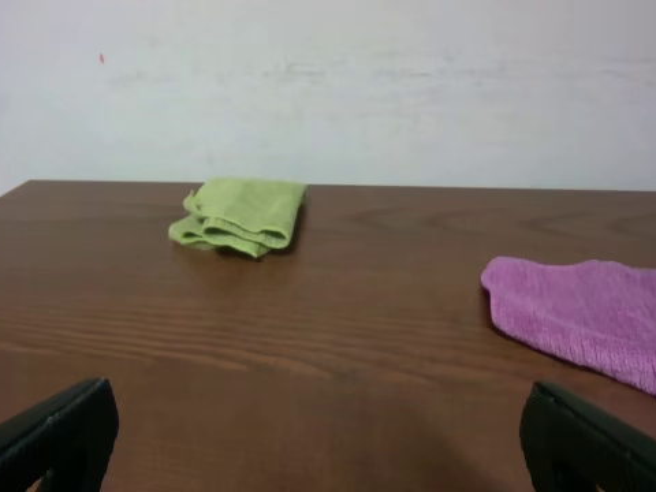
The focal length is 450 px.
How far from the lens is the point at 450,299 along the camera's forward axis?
39.8cm

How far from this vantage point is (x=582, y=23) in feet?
1.714

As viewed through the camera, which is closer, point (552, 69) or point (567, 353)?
point (567, 353)

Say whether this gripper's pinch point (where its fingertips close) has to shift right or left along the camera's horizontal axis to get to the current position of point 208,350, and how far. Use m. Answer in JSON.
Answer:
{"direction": "left", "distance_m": 0.092}

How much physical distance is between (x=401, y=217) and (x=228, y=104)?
29.4cm

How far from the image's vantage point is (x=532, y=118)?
1.906 feet

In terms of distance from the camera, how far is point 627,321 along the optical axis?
14.36 inches

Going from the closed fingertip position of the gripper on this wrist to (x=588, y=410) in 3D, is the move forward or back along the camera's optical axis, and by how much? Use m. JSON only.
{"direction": "back", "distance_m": 0.017}

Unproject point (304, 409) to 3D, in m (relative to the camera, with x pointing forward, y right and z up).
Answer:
(0.301, -0.016, -0.111)

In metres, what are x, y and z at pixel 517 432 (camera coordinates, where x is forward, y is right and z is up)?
(0.281, 0.119, -0.118)

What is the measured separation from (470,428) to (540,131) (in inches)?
17.50

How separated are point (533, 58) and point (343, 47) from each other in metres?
0.233

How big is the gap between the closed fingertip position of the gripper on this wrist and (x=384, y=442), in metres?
0.207

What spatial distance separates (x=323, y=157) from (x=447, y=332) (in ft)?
1.180

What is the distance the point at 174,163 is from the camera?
26.79 inches

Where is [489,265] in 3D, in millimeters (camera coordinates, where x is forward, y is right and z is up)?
(427, 154, -19)

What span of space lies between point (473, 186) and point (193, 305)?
1.397ft

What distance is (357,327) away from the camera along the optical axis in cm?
37.1

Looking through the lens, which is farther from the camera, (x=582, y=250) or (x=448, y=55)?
(x=448, y=55)

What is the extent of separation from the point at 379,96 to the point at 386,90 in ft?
0.036

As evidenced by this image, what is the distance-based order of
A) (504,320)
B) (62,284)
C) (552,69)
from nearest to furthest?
(504,320), (62,284), (552,69)

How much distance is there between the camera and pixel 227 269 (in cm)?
45.2

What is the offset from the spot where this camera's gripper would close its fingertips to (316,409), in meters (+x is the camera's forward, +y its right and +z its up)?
(0.205, -0.004, -0.077)

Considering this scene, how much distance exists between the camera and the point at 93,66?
0.620 m

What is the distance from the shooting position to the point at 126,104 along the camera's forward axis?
642mm

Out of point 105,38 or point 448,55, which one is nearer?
point 448,55

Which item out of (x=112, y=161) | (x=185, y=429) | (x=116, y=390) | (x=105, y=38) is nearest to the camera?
(x=185, y=429)
